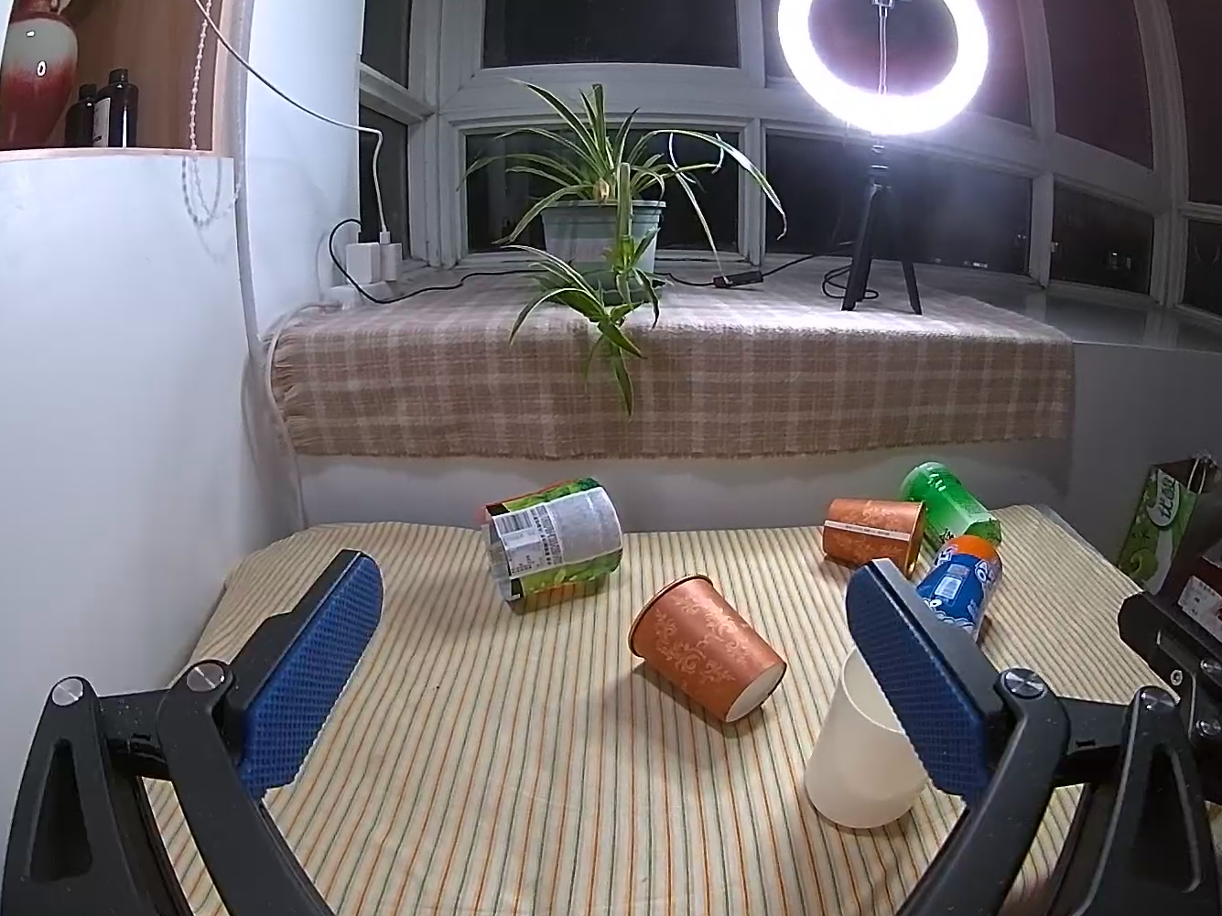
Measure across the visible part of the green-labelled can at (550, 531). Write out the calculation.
Real size ≈ 7.9 cm
Edges: (540, 491), (566, 587)
Apparent size = √((566 - 540)² + (587 - 491)²) = 99 px
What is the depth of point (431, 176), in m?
1.143
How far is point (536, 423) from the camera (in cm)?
54.5
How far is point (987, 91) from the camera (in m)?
1.112
